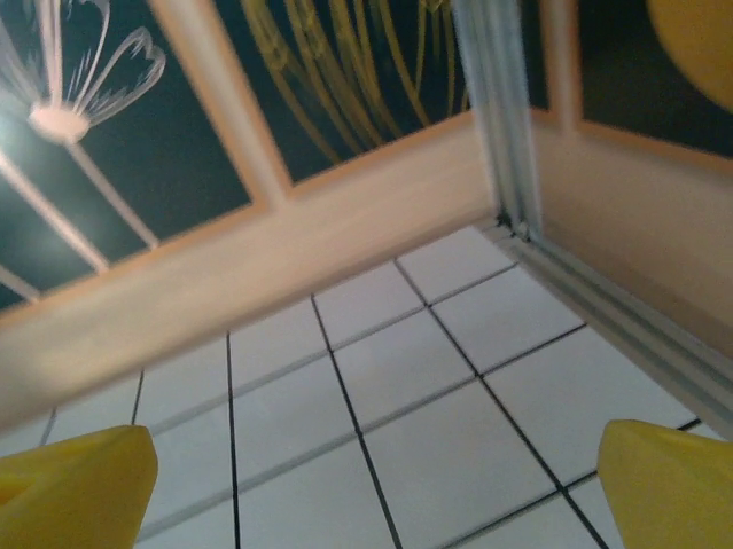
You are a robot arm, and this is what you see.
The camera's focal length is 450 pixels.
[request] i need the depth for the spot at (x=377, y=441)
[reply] 32.5 cm.
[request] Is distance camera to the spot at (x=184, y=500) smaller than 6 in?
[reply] No.
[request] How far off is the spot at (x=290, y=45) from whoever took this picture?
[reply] 40.8 cm.
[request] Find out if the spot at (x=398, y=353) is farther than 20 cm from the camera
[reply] Yes.
